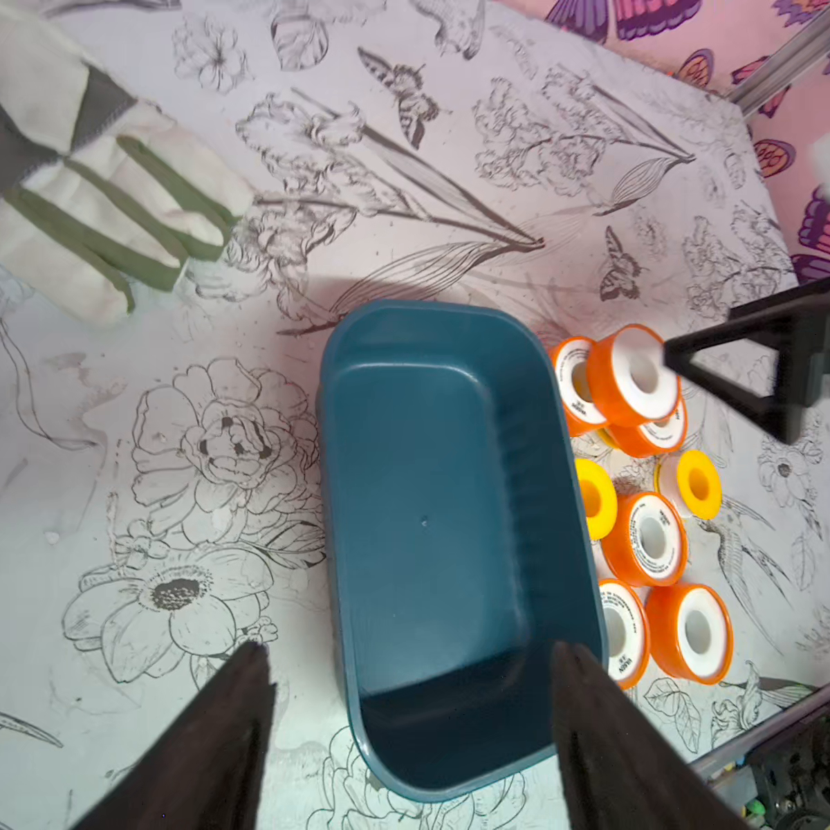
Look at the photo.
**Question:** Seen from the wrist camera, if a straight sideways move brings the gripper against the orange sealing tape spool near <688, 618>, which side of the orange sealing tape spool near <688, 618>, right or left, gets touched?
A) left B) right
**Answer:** A)

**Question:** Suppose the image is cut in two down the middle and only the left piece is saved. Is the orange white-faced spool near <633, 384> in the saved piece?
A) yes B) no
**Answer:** B)

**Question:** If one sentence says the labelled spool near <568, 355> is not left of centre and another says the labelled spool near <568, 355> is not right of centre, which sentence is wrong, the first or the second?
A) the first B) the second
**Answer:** B)

